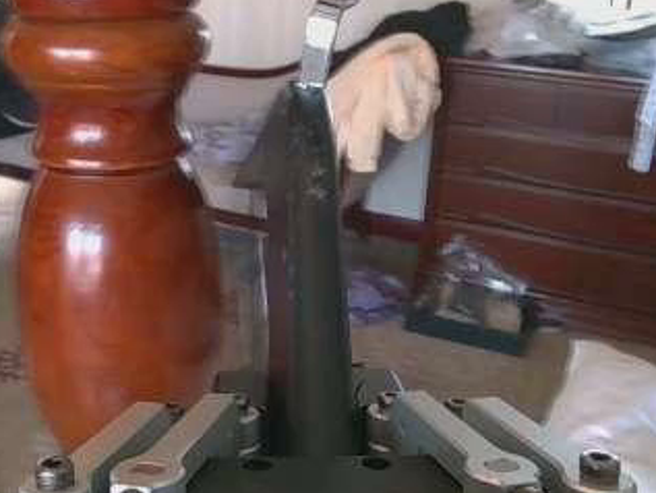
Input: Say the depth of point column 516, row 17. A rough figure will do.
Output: 9 ft from the camera.
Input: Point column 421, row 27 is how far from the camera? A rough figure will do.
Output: 9 ft.
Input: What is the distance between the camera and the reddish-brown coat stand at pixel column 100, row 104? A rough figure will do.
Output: Its depth is about 1 ft.
